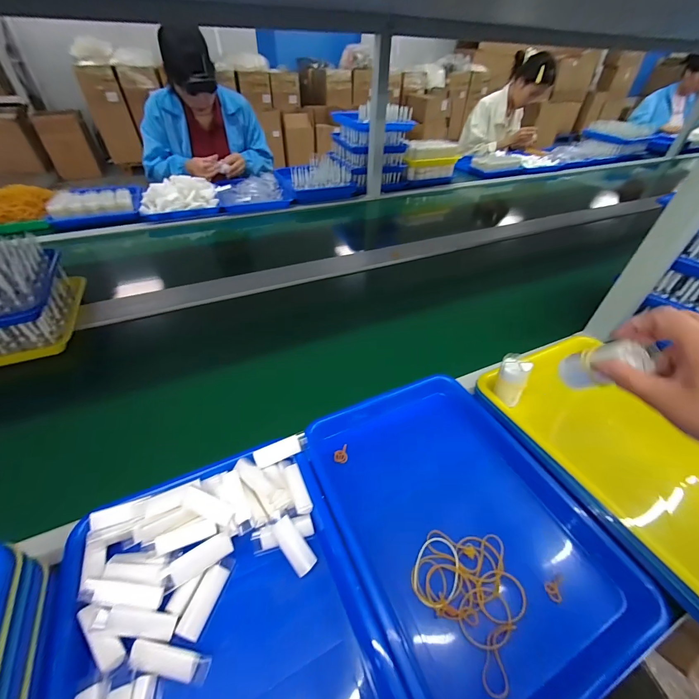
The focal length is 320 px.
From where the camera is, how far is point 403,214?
4.467 ft

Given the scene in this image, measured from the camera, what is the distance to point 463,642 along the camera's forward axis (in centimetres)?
28.4

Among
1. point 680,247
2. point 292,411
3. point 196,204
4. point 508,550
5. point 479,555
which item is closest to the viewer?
point 479,555

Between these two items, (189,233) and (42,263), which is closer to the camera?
(42,263)

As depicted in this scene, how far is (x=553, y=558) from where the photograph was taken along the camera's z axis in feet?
1.152

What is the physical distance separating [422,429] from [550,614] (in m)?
0.226

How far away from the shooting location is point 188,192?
1.020 meters

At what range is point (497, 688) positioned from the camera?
26.6 centimetres

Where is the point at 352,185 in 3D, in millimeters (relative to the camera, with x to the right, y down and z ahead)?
(10, -594, 1147)

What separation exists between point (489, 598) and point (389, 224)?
1303mm

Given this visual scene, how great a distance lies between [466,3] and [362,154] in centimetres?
92.0

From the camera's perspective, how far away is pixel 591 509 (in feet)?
1.124

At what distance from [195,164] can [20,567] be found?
129.1cm

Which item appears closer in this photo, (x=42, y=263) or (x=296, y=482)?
(x=296, y=482)

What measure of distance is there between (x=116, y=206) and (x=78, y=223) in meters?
0.115

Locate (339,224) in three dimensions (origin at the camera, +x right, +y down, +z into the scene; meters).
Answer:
(-0.040, -0.498, 1.261)

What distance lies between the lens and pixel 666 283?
1.756 ft

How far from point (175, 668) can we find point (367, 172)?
1.300m

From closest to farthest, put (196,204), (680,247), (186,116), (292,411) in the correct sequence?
(680,247) < (292,411) < (196,204) < (186,116)

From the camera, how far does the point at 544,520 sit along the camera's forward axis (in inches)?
14.50

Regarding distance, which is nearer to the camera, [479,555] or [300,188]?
[479,555]

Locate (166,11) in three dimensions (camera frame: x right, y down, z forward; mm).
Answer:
(-535, -989, 928)

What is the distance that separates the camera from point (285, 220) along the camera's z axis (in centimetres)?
118.6
